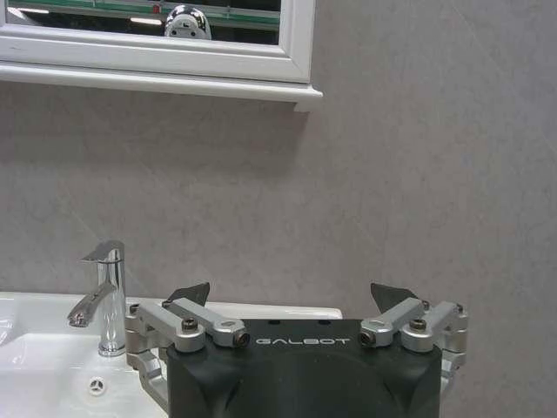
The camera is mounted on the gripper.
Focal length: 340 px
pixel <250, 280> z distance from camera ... 0.654 m
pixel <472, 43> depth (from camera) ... 0.608 m
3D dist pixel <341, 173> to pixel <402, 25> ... 0.281 m
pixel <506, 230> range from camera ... 0.660 m
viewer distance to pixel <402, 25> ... 0.599 m
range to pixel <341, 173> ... 0.632 m
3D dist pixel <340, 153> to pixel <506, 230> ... 0.363 m
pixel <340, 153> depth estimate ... 0.627 m
